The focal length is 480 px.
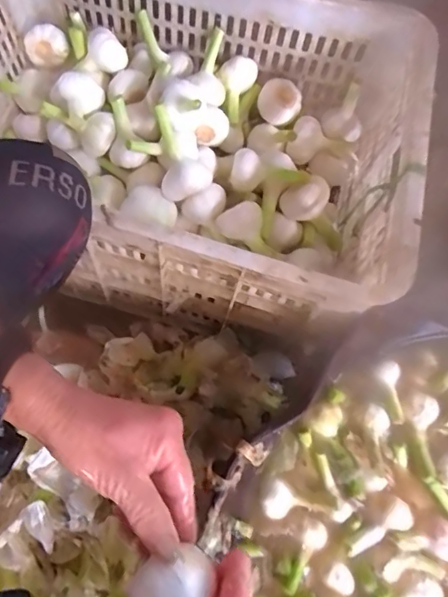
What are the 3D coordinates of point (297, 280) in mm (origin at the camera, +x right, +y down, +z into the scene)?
(63, -16, 420)

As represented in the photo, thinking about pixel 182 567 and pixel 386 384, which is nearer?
pixel 182 567

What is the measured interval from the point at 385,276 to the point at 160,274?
8.94 inches

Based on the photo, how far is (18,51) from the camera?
0.603 m

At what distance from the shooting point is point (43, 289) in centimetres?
38.4

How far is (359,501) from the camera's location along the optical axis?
20.61 inches

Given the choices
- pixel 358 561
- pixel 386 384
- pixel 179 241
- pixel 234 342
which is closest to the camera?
pixel 179 241

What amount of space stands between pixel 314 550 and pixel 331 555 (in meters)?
0.018

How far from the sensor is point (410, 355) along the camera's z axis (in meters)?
0.581

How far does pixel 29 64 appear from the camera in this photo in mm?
622

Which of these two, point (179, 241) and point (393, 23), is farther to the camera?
point (393, 23)

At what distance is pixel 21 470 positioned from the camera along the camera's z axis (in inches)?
20.60

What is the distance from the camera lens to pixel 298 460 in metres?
0.537

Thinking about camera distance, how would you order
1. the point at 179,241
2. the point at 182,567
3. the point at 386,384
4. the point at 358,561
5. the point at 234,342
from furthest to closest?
1. the point at 234,342
2. the point at 386,384
3. the point at 358,561
4. the point at 179,241
5. the point at 182,567

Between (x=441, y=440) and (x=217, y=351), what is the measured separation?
0.871ft

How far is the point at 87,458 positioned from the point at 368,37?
0.526 meters

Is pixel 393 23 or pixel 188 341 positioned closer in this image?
pixel 393 23

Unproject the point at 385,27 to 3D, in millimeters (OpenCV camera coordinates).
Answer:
(176, -298, 523)

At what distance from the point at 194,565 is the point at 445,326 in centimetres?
43.3

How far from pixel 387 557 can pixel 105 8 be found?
27.81 inches

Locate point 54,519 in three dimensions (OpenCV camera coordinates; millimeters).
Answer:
(-181, 234, 512)

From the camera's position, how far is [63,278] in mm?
394

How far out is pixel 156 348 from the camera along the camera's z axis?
66.2 cm
